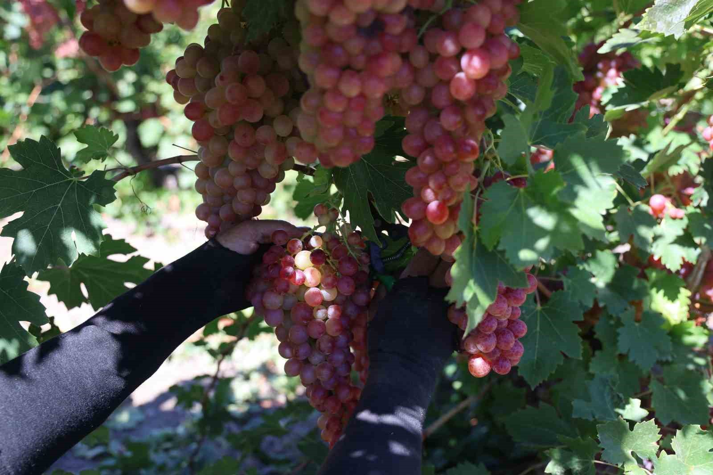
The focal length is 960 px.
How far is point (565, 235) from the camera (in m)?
0.925
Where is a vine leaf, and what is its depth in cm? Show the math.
Location: (478, 270)
Edge pixels: (467, 192), (481, 319)
Apparent span = √((481 - 467)² + (319 - 192)²) = 128 px
Actual span ≈ 12.6 cm
Depth = focal length · actual span / apparent span = 960 · 12.6 / 128 = 94.5 cm
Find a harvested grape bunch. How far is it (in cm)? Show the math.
Location: (319, 314)
Edge pixels: (314, 209), (336, 442)
Apparent span = √((336 - 314)² + (442 - 209)²) = 234 px
Actual span ≈ 28.8 cm
Depth = focal length · actual span / apparent span = 960 · 28.8 / 234 = 118.2 cm
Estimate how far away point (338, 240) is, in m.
1.204
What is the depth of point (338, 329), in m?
1.164
